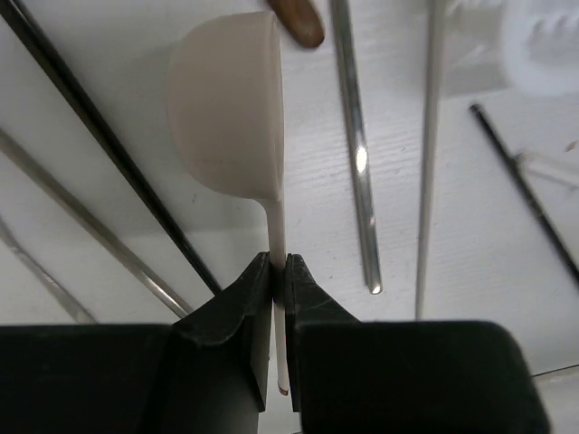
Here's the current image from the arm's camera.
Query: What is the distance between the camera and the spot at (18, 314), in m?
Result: 0.167m.
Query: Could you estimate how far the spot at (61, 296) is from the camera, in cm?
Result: 16.6cm.
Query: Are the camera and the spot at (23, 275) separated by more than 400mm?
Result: No.
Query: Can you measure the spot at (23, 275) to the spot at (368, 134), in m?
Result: 0.164m.
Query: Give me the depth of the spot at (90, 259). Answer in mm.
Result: 158mm.
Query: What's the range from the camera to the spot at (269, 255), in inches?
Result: 5.4in.
